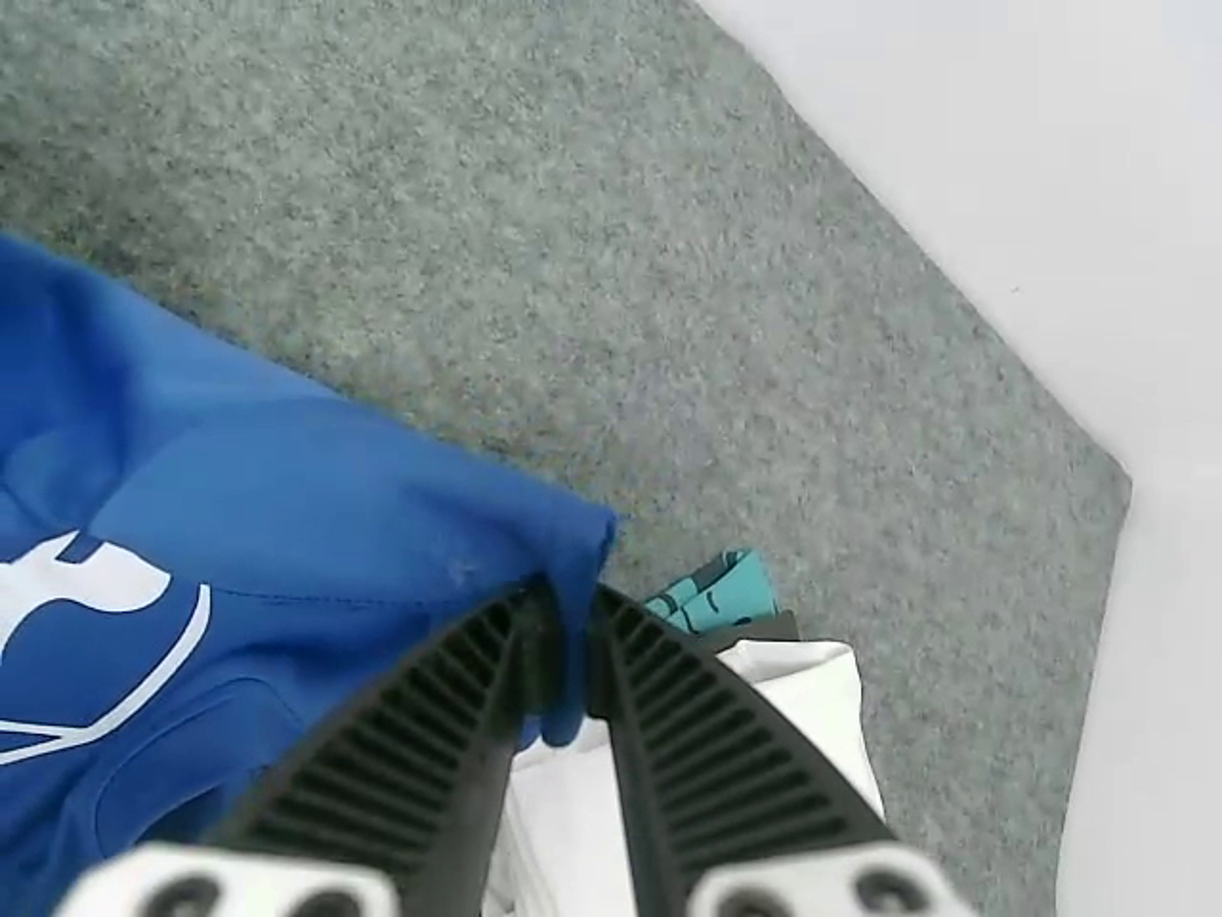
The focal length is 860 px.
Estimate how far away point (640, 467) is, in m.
0.378
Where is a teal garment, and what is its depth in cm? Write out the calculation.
Position in the image: (728, 593)
Endpoints: (703, 568), (717, 628)
Span in pixels = √((717 - 703)² + (628 - 568)²) = 62 px
Actual span ≈ 2.7 cm
Distance = focal length × actual span / span in pixels = 860 × 2.7 / 62 = 37.5 cm
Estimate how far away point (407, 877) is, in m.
0.079
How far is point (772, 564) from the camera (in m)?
0.413
